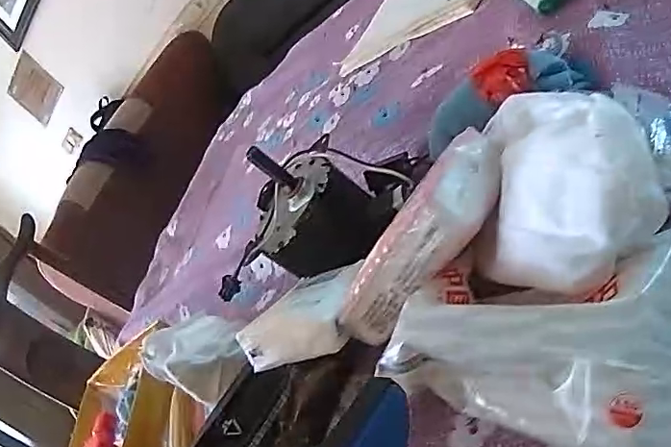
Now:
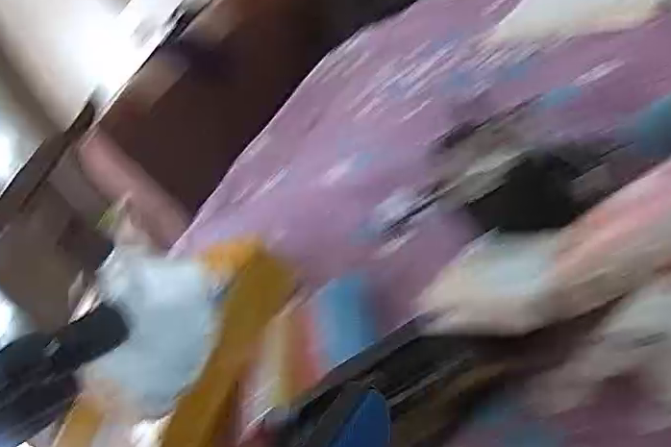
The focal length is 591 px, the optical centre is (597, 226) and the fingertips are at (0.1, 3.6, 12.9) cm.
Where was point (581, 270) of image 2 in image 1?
[362, 299]
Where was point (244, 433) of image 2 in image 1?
out of view
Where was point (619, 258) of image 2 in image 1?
[387, 278]
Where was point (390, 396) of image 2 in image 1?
out of view
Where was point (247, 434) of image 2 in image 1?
out of view
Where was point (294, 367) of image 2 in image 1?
[189, 434]
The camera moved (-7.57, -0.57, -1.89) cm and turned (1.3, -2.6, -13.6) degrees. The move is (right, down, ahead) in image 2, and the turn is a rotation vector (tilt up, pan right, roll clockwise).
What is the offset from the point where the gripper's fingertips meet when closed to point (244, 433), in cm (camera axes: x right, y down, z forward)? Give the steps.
Match in image 1: out of view, so can't triangulate
Depth ≈ 27.4 cm
Right of the camera ≈ -19.8 cm
Down from the camera ≈ 11.6 cm
From the fingertips = (right, down, depth) - fingertips = (-19.8, 11.6, 27.4) - (0.1, 3.6, 12.9) = (-19.9, 8.0, 14.5) cm
Between the fingers? no
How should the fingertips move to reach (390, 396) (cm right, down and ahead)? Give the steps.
Match in image 1: out of view, so can't triangulate
Depth ≈ 23.8 cm
Right of the camera ≈ -9.0 cm
Down from the camera ≈ 7.4 cm
From the fingertips = (right, down, depth) - fingertips = (-9.0, 7.4, 23.8) - (0.1, 3.6, 12.9) = (-9.1, 3.8, 10.9) cm
Between the fingers? no
